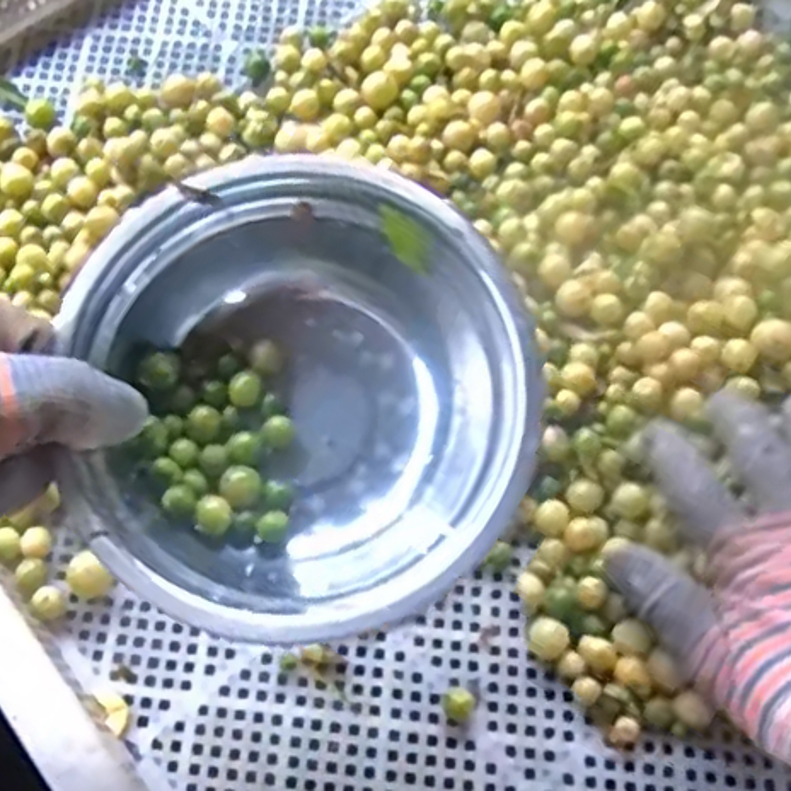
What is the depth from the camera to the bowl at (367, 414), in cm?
31.9
